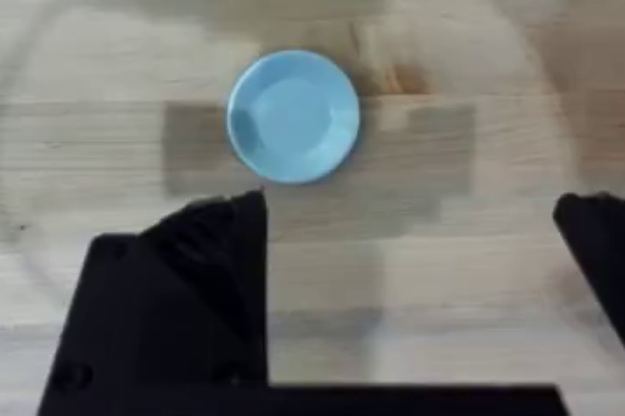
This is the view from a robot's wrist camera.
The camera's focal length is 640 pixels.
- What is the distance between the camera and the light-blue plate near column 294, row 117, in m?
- about 0.387 m
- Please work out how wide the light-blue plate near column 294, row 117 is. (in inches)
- about 3.2 in
